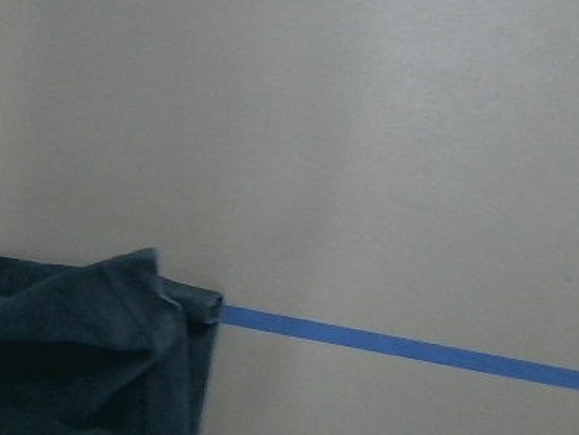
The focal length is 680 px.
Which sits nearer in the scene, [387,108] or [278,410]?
[278,410]

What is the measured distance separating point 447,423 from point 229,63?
22.6cm

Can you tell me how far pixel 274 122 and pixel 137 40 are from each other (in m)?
0.088

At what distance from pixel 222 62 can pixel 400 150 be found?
0.362 feet

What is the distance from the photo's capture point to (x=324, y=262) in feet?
1.197

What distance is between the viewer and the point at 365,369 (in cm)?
35.8

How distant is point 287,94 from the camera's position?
0.376 meters

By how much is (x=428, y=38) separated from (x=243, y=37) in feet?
0.346

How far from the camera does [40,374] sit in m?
0.341

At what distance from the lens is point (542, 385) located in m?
0.362

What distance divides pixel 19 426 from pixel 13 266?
80mm

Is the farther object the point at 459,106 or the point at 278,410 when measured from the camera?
the point at 459,106

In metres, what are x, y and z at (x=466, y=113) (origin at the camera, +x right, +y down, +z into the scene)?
(0.100, -0.058, 0.381)

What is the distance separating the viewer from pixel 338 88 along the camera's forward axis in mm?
379

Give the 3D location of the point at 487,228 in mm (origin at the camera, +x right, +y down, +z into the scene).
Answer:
(108, 6, 373)

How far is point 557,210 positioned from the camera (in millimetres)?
376

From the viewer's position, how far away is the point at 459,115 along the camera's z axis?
0.381 m

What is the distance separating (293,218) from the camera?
36.7 cm

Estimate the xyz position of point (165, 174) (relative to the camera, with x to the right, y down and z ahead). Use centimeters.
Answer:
(-6.7, -2.3, 36.6)

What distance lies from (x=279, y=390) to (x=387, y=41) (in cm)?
20.1
